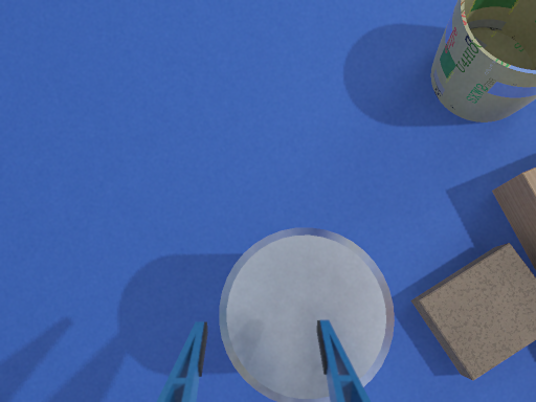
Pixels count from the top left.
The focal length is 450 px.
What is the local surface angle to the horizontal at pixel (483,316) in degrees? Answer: 0 degrees
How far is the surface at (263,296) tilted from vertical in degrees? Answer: 90 degrees
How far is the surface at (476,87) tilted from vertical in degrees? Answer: 3 degrees
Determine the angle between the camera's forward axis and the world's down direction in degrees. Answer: 13 degrees
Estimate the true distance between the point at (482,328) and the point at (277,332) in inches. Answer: 6 inches
